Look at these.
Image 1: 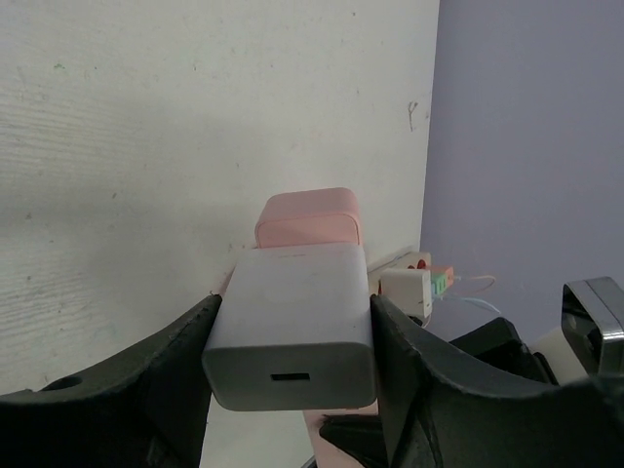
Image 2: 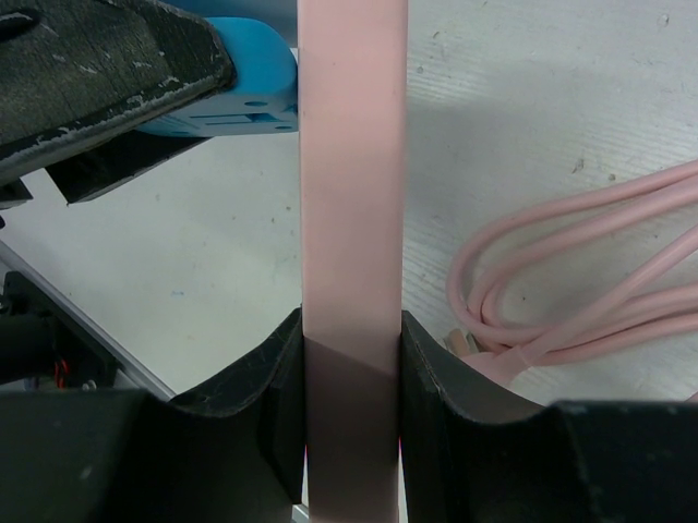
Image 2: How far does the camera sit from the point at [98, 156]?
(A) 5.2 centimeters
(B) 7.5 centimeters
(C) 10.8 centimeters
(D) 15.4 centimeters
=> (D)
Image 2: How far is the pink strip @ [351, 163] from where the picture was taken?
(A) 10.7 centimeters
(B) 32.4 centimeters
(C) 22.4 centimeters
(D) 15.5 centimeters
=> (A)
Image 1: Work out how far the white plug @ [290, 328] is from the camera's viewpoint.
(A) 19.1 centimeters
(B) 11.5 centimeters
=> (B)
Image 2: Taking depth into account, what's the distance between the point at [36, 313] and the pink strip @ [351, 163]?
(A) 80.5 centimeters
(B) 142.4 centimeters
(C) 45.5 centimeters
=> (C)
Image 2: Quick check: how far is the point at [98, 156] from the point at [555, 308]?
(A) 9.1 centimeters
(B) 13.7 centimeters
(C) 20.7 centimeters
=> (C)
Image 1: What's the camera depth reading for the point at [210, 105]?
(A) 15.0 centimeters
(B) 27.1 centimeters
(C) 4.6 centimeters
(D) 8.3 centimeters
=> (B)
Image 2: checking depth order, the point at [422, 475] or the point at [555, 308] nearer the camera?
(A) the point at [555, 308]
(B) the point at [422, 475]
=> (B)
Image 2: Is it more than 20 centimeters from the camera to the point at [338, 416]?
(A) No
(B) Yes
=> (A)
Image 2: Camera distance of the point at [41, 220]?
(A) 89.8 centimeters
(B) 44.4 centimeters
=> (B)
